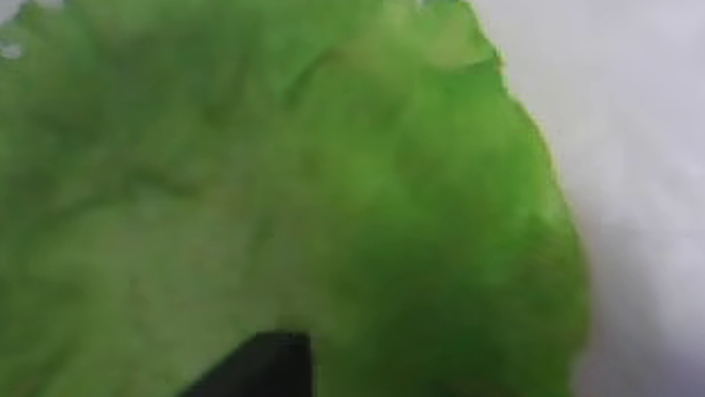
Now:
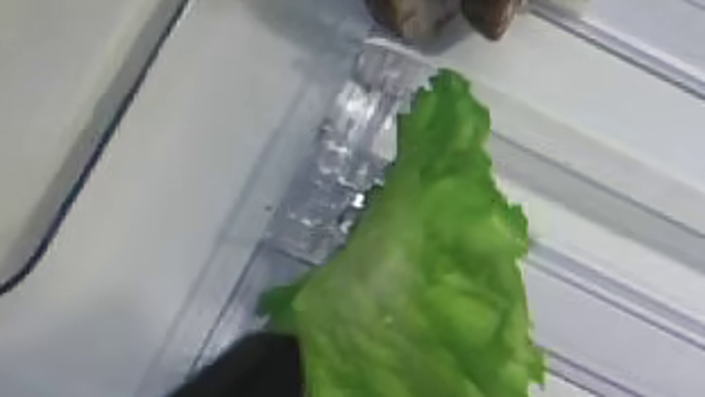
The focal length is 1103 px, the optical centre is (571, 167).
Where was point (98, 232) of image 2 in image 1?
out of view
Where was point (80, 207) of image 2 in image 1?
out of view
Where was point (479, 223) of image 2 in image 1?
out of view
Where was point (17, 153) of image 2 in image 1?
out of view
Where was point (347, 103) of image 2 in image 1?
out of view
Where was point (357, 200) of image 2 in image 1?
out of view
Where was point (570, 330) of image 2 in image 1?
out of view
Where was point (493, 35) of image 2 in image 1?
out of view
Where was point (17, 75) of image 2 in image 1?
out of view
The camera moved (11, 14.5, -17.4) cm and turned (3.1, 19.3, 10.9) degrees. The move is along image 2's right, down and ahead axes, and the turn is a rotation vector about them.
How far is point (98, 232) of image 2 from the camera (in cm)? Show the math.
Match in image 1: out of view, so can't triangulate
Depth by eye ≈ 33.4 cm
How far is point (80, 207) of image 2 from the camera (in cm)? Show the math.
Match in image 1: out of view, so can't triangulate
Depth by eye ≈ 33.4 cm
